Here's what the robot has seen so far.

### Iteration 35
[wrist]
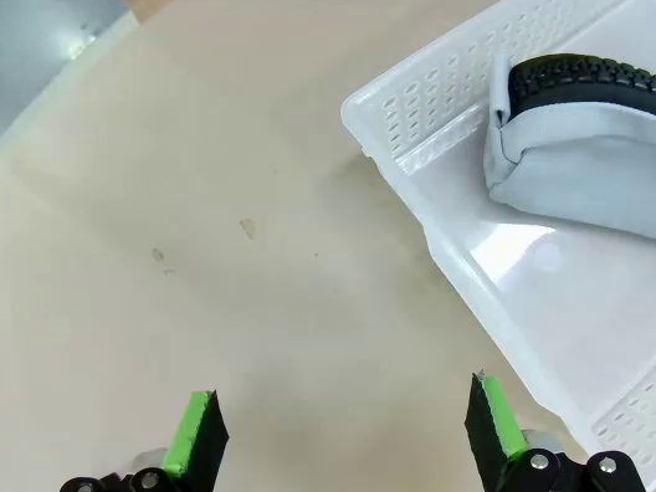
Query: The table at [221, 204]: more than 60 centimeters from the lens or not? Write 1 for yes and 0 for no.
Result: 0
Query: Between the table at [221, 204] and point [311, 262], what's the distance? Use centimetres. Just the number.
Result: 6.5

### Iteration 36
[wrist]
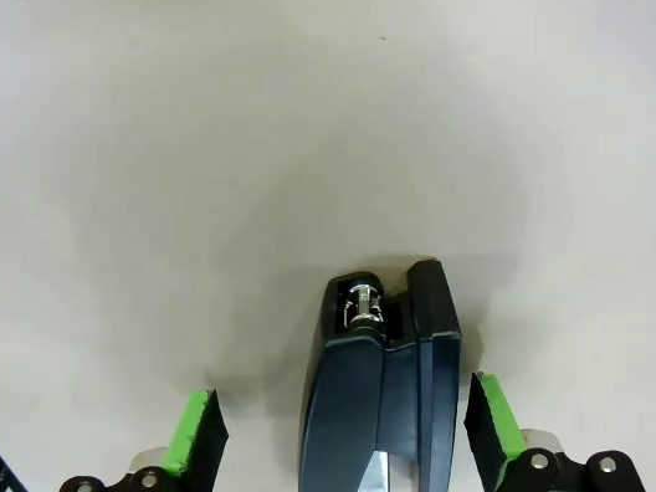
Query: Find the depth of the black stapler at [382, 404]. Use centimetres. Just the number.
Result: 11.1

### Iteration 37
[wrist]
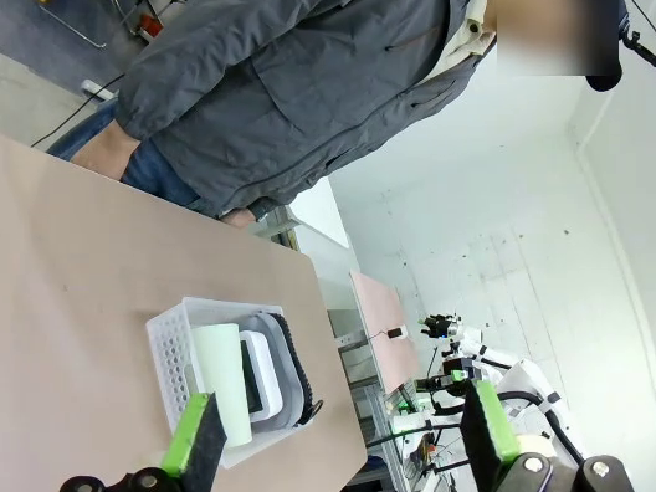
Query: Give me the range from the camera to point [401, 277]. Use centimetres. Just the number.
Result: 428.7
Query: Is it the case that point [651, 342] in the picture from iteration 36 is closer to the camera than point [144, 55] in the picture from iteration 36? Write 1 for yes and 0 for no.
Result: 0
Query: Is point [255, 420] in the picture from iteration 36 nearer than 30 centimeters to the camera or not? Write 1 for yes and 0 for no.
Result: 1
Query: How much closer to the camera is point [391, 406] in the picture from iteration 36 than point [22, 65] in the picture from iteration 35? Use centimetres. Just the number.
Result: 115.5
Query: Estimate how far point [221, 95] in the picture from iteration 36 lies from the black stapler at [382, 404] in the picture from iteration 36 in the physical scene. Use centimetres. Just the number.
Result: 8.8
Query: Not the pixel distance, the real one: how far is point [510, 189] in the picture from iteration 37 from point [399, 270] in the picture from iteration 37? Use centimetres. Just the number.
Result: 132.8
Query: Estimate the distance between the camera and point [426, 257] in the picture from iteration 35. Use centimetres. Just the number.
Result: 24.1
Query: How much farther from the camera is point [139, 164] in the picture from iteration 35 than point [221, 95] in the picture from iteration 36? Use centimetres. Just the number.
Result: 17.3
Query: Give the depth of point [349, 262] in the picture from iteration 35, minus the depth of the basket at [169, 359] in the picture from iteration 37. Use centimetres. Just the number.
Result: -30.1
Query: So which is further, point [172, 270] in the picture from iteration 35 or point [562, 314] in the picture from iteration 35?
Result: point [172, 270] in the picture from iteration 35
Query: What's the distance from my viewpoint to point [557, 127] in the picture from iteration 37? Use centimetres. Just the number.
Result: 373.8
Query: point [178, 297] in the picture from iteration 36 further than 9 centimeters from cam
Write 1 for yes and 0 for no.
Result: 1
